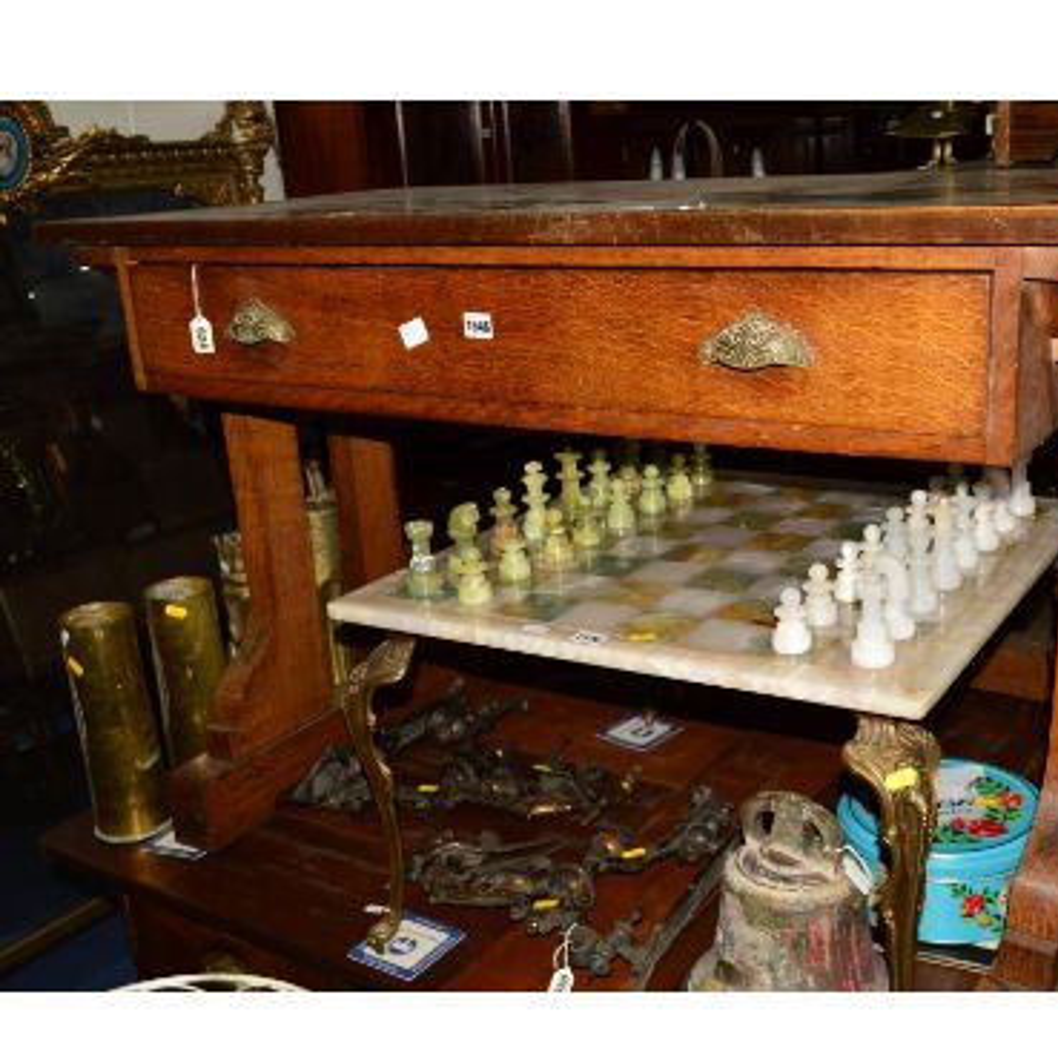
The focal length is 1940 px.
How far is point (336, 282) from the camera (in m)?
1.911
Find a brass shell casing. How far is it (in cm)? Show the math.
Location: (113, 721)
Edge pixels: (93, 603), (136, 838)
Size in the image = √((136 − 93)² + (838 − 603)²) = 239 px
Actual size ≈ 28.1 cm
Distance from the camera = focal length × actual size ÷ size in the image = 1940 × 28.1 ÷ 239 = 228.1 cm
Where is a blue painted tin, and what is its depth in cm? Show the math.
Location: (959, 847)
Edge pixels: (947, 941), (970, 761)
Size in the image = √((970 − 947)² + (941 − 761)²) = 181 px
Actual size ≈ 18.7 cm
Distance from the camera = focal length × actual size ÷ size in the image = 1940 × 18.7 ÷ 181 = 200.4 cm
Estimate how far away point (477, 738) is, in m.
2.439
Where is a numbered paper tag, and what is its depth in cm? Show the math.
Location: (411, 947)
Edge pixels: (356, 961), (463, 933)
Size in the image = √((463 − 356)² + (961 − 933)²) = 111 px
Actual size ≈ 11.5 cm
Distance from the camera = focal length × actual size ÷ size in the image = 1940 × 11.5 ÷ 111 = 201.0 cm
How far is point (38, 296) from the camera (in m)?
2.558
